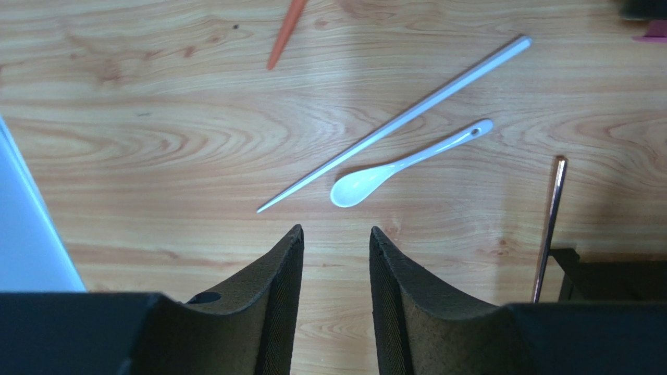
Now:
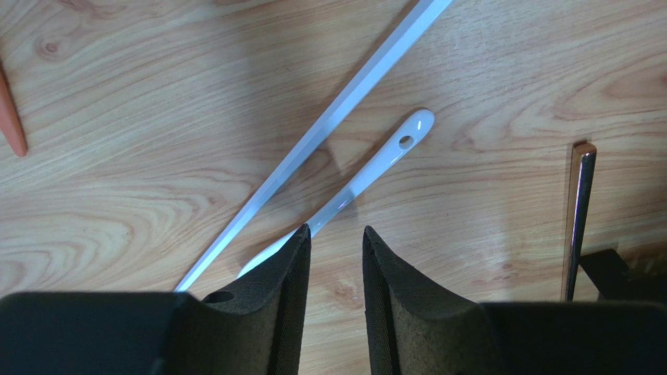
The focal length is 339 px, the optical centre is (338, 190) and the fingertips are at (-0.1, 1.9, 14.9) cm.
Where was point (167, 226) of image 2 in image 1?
[311, 139]
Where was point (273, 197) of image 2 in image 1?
[381, 139]
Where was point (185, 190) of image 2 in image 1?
[336, 119]
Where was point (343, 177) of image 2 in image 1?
[426, 138]
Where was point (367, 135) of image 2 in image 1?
[448, 115]
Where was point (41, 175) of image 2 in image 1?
[267, 84]
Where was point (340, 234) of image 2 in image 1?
[408, 179]
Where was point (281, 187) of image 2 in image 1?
[388, 134]
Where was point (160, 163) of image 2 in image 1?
[334, 97]
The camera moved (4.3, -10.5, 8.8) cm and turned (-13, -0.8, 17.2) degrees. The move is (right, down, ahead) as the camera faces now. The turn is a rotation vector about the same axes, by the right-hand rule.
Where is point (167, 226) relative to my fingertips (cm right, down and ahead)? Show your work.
Match in image 1: (311, 139)
Lens distortion: small
Without the rotation = (311, 139) rotated by (13, 0.8, -17.2) degrees = (288, 68)
Disparity in y = 68 − 226 = -158 px
Pixels from centre = 68 − 190 = -122 px
Depth = (focal length × move down − pixels from centre × move ahead) ÷ disparity = (339 × (-10.5) − (-122) × 8.8) ÷ (-158) = (-3559.5 − (-1073.6)) ÷ (-158) = -2485.9 ÷ (-158) = 15.7 cm
Right of the camera = (x − centre x) × depth ÷ focal length = (167 − 338) × 15.7 ÷ 339 = -7.9 cm
Down from the camera = (y − centre y) × depth ÷ focal length = (226 − 190) × 15.7 ÷ 339 = 1.7 cm
From the fingertips = (right, down, depth) − fingertips = (-7.9, 1.7, 15.7) − (-0.1, 1.9, 14.9) = (-7.8, -0.2, 0.8) cm
Between the fingers? no
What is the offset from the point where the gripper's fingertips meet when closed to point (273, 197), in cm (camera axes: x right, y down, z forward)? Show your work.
Match in image 1: (381, 139)
Lens distortion: small
Without the rotation = (381, 139) rotated by (13, 0.8, -17.2) degrees = (359, 45)
Disparity in y = 45 − 197 = -152 px
Pixels from centre = 45 − 190 = -145 px
Depth = (focal length × move down − pixels from centre × move ahead) ÷ disparity = (339 × (-10.5) − (-145) × 8.8) ÷ (-152) = (-3559.5 − (-1276)) ÷ (-152) = -2283.5 ÷ (-152) = 15.0 cm
Right of the camera = (x − centre x) × depth ÷ focal length = (273 − 338) × 15.0 ÷ 339 = -2.9 cm
Down from the camera = (y − centre y) × depth ÷ focal length = (197 − 190) × 15.0 ÷ 339 = 0.3 cm
From the fingertips = (right, down, depth) − fingertips = (-2.9, 0.3, 15.0) − (-0.1, 1.9, 14.9) = (-2.8, -1.6, 0.1) cm
Between the fingers? maybe
